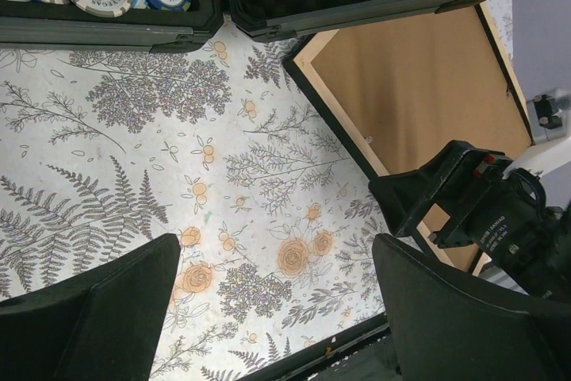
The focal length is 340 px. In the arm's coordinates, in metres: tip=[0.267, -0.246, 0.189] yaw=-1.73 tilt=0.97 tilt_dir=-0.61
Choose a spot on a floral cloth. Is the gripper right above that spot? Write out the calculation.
Floral cloth: at (116, 148)
Spot straight below the gripper: (171, 208)
Gap right in the picture: about -0.043 m
Gap up in the picture: about 0.050 m
Picture right, in the arm's axes = (cos(yaw), sin(yaw)) = (cos(-1.73), sin(-1.73)) = (-0.159, -0.987)
Picture up, in the arm's axes = (-sin(yaw), cos(yaw)) = (0.987, -0.159)
Move = gap right * picture right + gap up * picture up = -0.043 * (-0.159, -0.987) + 0.050 * (0.987, -0.159) = (0.056, 0.034) m
Goal = tip + move = (0.267, -0.246) + (0.056, 0.034) = (0.323, -0.212) m
Length of the move = sqrt(0.056^2 + 0.034^2) = 0.066 m
Lined up (within 0.02 m)? 0.066 >= 0.02, so no
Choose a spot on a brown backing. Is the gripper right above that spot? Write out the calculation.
Brown backing: at (410, 71)
Spot straight below the gripper: (171, 208)
Gap right in the picture: about 0.296 m
Gap up in the picture: about 0.166 m
Picture right, in the arm's axes = (cos(yaw), sin(yaw)) = (cos(-1.73), sin(-1.73)) = (-0.159, -0.987)
Picture up, in the arm's axes = (-sin(yaw), cos(yaw)) = (0.987, -0.159)
Move = gap right * picture right + gap up * picture up = 0.296 * (-0.159, -0.987) + 0.166 * (0.987, -0.159) = (0.117, -0.319) m
Goal = tip + move = (0.267, -0.246) + (0.117, -0.319) = (0.384, -0.565) m
Length of the move = sqrt(0.117^2 + (-0.319)^2) = 0.340 m
Lined up (within 0.02 m)? 0.340 >= 0.02, so no
